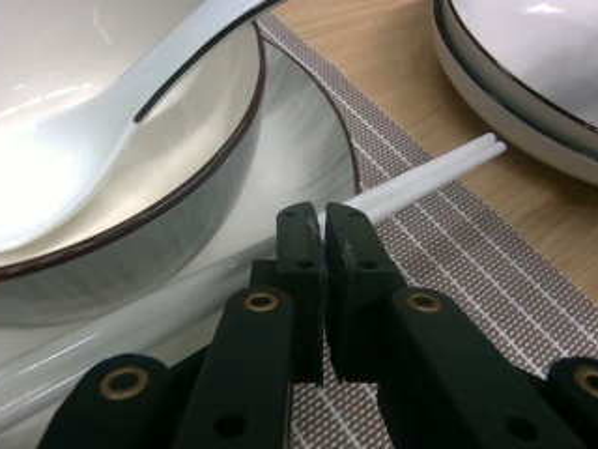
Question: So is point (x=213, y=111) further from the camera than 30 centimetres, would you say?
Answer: no

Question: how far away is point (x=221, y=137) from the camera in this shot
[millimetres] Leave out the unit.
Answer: 132

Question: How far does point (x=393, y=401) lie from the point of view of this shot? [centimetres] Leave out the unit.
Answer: 7.3

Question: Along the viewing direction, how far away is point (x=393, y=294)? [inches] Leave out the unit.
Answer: 2.9

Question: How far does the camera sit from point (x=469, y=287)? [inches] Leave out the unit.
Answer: 6.0

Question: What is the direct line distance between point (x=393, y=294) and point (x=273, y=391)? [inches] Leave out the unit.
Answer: 1.2

